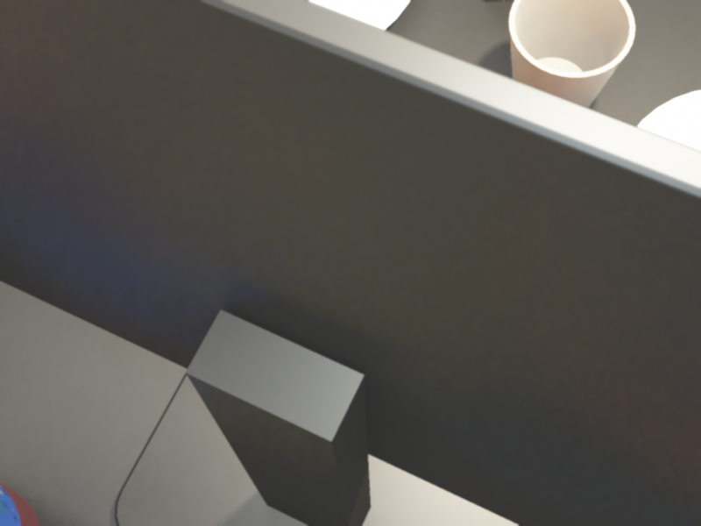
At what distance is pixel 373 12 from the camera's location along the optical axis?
0.723m

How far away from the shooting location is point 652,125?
2.222ft

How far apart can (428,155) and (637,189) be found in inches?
1.60

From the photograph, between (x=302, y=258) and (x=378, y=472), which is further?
(x=378, y=472)

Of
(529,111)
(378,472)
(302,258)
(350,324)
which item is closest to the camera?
(529,111)

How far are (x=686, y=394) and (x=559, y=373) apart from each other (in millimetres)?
36

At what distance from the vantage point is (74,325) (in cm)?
65.3

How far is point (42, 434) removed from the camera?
0.627 m

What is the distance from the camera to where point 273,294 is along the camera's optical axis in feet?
1.038

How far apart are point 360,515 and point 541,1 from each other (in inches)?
13.64

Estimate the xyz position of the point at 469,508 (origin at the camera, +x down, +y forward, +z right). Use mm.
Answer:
(142, 593, 68)

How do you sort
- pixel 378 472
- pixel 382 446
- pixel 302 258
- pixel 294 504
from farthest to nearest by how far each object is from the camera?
1. pixel 378 472
2. pixel 294 504
3. pixel 382 446
4. pixel 302 258

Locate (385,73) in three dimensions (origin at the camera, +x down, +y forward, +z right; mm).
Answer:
(-32, 174, 6)

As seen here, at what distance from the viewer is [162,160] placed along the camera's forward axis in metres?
0.259

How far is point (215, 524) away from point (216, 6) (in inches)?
18.12

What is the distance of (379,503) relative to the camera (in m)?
0.595

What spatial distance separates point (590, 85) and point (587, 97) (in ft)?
0.075

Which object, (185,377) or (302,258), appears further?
(185,377)

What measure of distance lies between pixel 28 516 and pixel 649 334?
464 millimetres

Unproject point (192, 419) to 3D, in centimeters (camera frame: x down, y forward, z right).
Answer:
(9.4, 61.7, -9.5)

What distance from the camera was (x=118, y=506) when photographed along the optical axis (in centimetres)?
59.9

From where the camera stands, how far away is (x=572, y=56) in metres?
0.709
